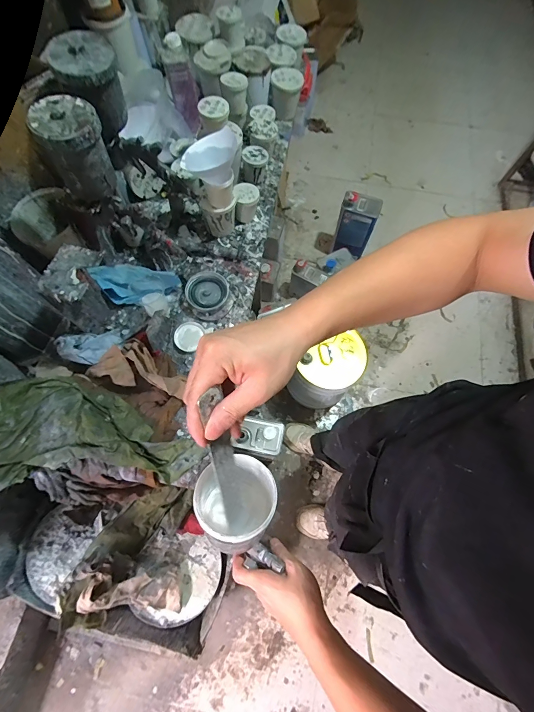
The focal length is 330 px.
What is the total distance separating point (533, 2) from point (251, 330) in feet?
8.274

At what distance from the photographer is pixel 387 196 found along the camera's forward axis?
1.619 m

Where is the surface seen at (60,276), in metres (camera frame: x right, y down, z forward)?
(-0.337, -0.129, 0.541)

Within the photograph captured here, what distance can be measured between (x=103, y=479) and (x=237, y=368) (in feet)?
1.737

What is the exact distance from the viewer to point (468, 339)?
137.3cm

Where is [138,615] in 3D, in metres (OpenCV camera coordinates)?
(-0.326, 0.658, 0.843)

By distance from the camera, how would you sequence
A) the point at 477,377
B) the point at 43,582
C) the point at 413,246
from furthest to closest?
the point at 477,377, the point at 43,582, the point at 413,246

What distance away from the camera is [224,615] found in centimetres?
112.3

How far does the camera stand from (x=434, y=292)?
1.104 feet

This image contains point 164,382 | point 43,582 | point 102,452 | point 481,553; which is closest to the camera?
point 481,553

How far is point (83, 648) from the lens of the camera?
3.472ft

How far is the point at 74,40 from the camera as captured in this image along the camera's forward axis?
1.735 ft

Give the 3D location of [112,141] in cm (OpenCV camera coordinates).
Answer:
(-29.8, -41.4, 64.2)

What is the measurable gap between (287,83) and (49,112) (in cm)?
67.0

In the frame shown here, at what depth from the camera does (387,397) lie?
4.396ft

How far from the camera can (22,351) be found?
67.4 centimetres

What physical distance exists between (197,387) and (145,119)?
829 millimetres

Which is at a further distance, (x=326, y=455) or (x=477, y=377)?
(x=477, y=377)

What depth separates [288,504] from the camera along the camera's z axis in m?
1.237

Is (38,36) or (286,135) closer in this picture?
(38,36)

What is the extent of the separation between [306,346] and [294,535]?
3.648 ft

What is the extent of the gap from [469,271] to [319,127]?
5.920 feet

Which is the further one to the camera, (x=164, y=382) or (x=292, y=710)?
(x=292, y=710)
